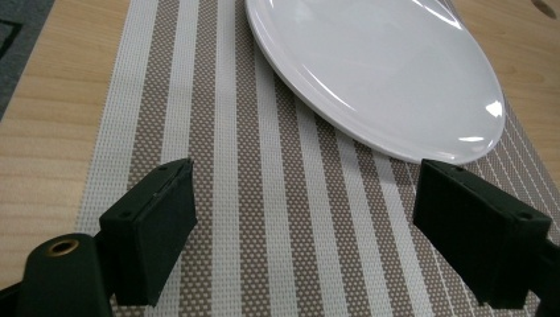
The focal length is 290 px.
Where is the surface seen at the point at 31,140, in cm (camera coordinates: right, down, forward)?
(-9.7, -0.7, 11.1)

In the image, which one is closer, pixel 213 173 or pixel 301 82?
pixel 213 173

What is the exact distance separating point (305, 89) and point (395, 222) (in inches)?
3.29

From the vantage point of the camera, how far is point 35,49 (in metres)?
0.129

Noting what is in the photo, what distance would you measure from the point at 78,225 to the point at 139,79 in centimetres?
7.2

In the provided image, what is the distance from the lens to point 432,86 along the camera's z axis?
0.220 m

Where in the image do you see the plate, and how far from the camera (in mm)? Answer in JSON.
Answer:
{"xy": [377, 73], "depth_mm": 204}

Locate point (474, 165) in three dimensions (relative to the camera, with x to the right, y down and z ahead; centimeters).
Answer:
(13.2, 0.5, 19.3)

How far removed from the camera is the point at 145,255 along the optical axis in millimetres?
63

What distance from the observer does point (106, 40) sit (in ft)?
0.468

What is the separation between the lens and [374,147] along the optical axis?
14.5cm

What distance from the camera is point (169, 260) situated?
0.075 m

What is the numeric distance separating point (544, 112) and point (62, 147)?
1.202ft

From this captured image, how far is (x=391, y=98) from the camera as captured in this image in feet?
0.643

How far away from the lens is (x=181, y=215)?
82 mm

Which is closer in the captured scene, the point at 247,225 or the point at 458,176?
the point at 458,176

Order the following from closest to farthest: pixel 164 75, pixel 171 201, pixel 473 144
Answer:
pixel 171 201
pixel 164 75
pixel 473 144

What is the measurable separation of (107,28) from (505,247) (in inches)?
7.22
